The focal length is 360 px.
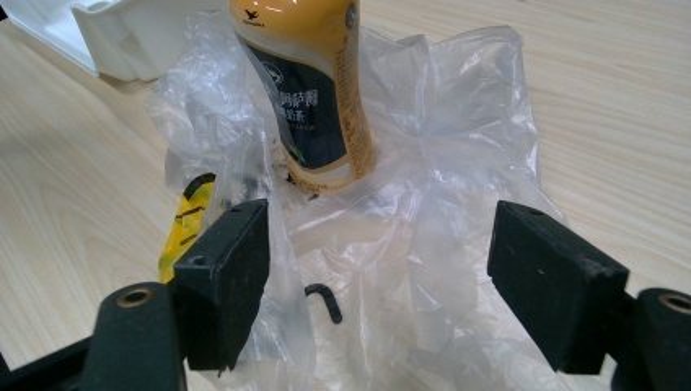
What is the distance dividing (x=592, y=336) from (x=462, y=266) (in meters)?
0.129

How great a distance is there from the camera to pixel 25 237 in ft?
0.831

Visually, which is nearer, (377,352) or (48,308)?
(377,352)

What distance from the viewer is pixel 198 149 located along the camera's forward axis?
236 mm

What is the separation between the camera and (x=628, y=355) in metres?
0.062

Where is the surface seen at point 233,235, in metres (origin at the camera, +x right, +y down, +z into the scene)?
(-0.025, 0.009, 0.079)

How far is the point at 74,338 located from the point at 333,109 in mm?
199

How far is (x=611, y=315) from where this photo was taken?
0.066 m

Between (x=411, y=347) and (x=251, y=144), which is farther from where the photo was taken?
(x=251, y=144)

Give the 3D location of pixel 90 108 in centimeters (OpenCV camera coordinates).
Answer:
(-24.3, -8.3, 33.6)

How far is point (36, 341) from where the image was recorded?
0.206 meters

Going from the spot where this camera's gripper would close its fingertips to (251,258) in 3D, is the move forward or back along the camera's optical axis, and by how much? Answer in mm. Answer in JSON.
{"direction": "back", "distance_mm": 28}

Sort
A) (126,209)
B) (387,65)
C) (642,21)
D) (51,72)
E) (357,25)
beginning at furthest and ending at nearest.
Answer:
1. (51,72)
2. (642,21)
3. (126,209)
4. (387,65)
5. (357,25)

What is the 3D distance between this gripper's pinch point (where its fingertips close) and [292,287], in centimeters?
8.0

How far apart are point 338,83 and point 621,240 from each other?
18.0 centimetres

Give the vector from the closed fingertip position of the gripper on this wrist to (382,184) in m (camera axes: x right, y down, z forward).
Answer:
(0.016, -0.013, 0.121)

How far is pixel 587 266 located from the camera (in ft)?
0.215

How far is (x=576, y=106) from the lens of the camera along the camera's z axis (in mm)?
262

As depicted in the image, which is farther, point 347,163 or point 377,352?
point 347,163

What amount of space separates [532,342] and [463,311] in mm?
33

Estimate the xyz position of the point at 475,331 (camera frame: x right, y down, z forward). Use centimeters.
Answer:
(6.5, 6.8, 17.6)

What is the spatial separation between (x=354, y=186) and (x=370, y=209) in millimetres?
21

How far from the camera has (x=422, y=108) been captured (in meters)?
0.230

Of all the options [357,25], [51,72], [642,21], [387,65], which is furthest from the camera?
[51,72]

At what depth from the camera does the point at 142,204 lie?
25.7 centimetres

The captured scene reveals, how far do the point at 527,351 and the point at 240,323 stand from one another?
14.8 cm

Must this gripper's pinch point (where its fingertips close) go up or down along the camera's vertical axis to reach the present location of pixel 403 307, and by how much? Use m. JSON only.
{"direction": "down", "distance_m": 0.053}
